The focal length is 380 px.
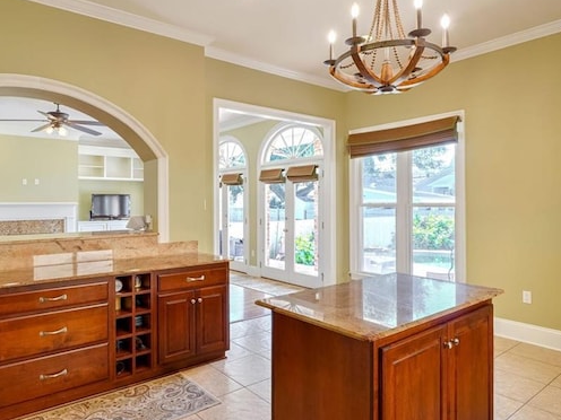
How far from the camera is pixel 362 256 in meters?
5.58

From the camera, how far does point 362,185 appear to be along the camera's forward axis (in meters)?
5.59

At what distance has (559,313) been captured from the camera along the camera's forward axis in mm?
3751

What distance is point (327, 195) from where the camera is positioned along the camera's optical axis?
5.72 meters

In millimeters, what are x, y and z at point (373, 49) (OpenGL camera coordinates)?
(467, 810, -1927)

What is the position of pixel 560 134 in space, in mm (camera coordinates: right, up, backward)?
(2676, 721, -3723)

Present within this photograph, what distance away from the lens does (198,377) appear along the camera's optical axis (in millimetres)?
3129

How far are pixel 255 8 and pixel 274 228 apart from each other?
173 inches

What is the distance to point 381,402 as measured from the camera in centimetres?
158

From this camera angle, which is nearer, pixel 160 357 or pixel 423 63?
pixel 160 357

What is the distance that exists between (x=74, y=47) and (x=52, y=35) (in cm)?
17

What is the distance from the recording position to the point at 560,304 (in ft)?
12.3

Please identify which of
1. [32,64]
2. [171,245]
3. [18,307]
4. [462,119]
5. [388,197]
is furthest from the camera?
[388,197]

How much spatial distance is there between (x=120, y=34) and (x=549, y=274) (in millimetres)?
4672

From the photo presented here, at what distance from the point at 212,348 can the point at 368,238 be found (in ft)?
9.75

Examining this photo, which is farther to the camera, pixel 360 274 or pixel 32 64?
pixel 360 274

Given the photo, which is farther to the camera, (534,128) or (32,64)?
(534,128)

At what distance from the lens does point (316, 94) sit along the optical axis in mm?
5316

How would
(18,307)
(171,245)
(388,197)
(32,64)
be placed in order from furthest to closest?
(388,197)
(171,245)
(32,64)
(18,307)

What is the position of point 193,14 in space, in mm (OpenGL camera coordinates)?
(-779, 1762, -3399)

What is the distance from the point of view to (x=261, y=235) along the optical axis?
23.9ft

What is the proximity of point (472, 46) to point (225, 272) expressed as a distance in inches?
141

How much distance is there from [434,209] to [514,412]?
2542 millimetres
